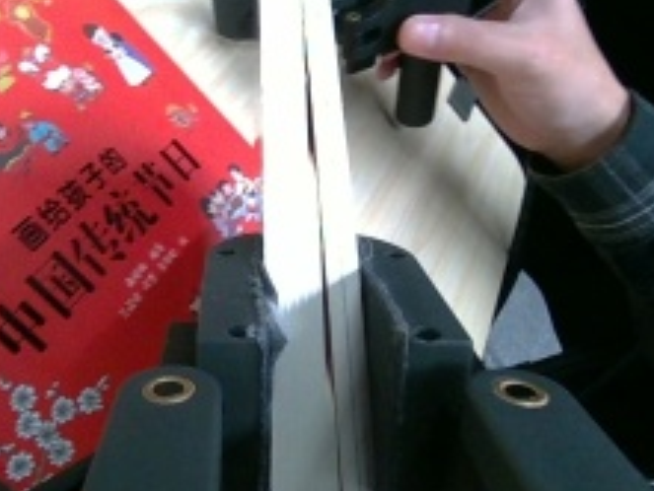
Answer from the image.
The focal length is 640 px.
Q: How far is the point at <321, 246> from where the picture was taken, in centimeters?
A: That's 11.0cm.
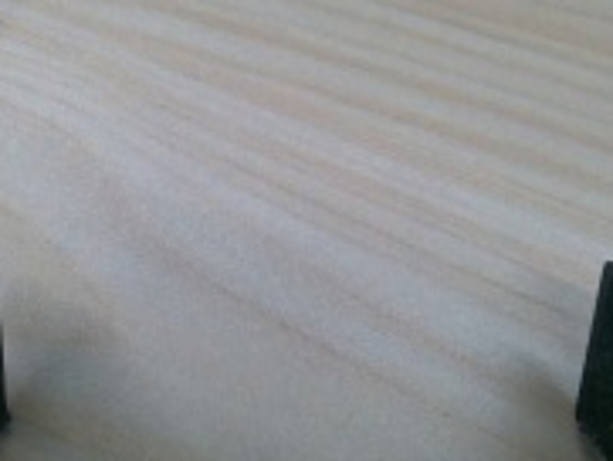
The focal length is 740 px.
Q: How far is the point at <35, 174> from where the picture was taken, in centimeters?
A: That's 11.6cm.
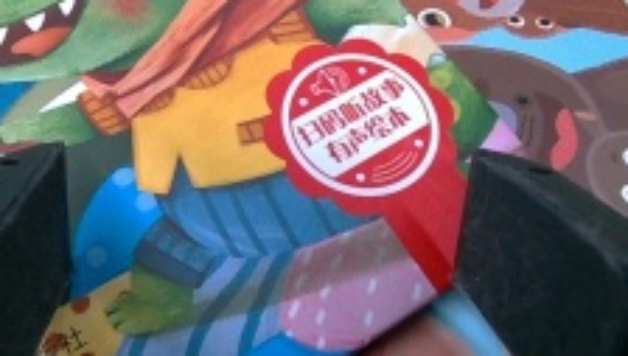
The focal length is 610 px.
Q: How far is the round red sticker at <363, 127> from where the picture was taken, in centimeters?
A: That's 10.7cm.
